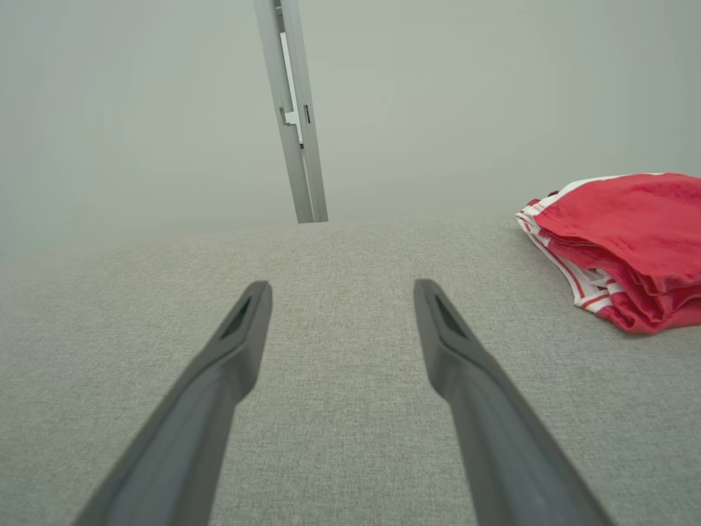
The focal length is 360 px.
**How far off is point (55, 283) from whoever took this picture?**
17.1 in, roughly.

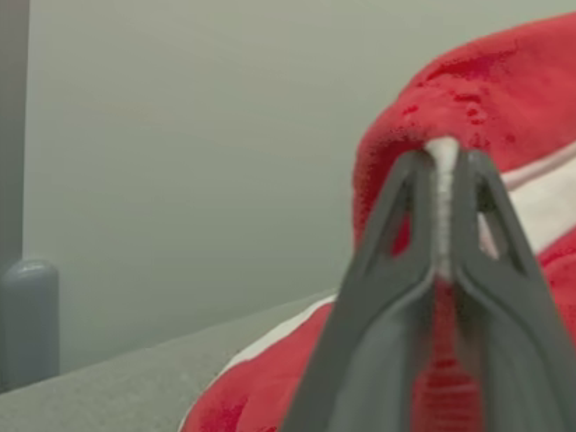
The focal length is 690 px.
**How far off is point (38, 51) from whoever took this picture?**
19.6 in, roughly.

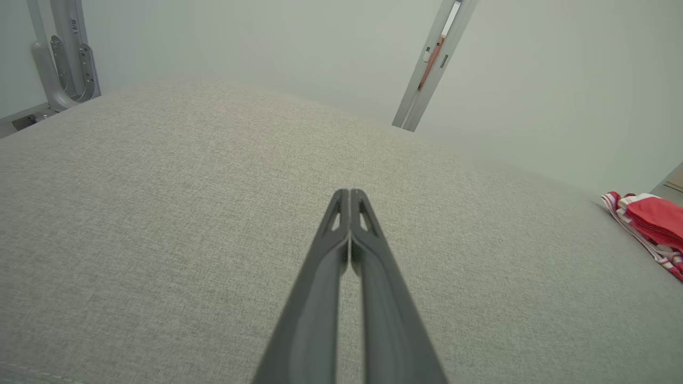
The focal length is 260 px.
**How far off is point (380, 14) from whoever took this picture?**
26.9 in, roughly.

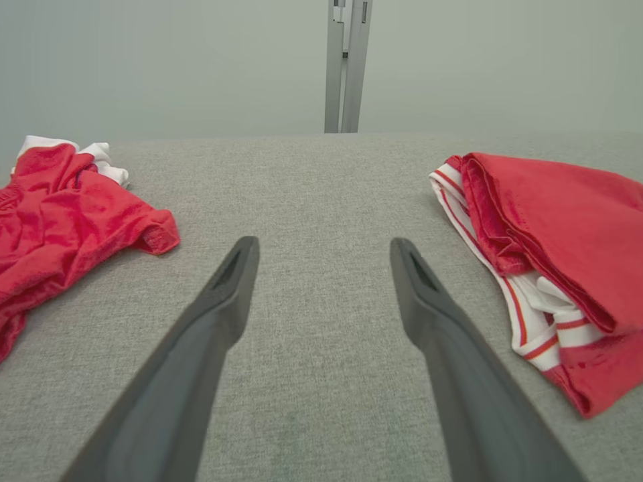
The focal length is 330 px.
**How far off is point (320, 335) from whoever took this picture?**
7.5 in, roughly.

